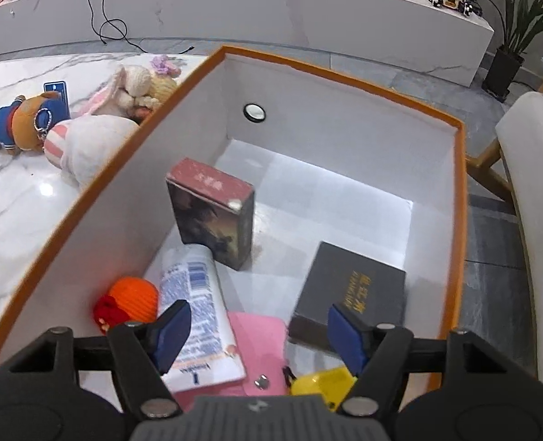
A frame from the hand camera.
Input: In terms of depth, which comes first from the camera: pixel x=491, y=440 or pixel x=383, y=335?
Output: pixel x=491, y=440
Input: the camera and pixel x=307, y=65 less than 20cm apart?
Output: no
Input: Less than 15cm from the camera: is that where pixel x=360, y=388 is?
Output: yes
Input: Please report the distance between the lens and pixel x=244, y=184. Give it in centimetres.
Output: 21.6cm
Input: the depth at pixel x=20, y=60? Give it in centimetres.
Output: 47.6cm
Input: I want to know how far pixel x=449, y=26 is from the camera. Give it in centimetres.
Output: 101.5cm
